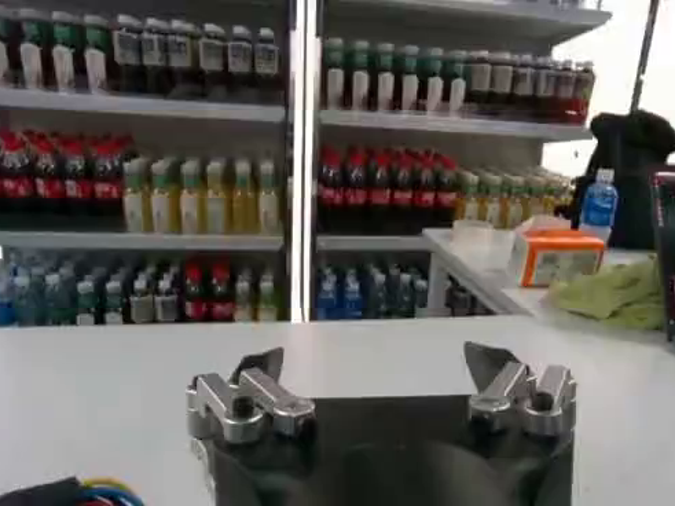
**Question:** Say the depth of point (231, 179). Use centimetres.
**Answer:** 133.3cm

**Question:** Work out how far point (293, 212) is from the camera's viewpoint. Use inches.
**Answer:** 48.0in

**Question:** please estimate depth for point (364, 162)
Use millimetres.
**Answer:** 1356mm

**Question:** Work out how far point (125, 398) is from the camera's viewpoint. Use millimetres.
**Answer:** 433mm

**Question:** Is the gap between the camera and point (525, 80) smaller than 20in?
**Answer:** nope

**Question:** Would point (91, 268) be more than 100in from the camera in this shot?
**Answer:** nope

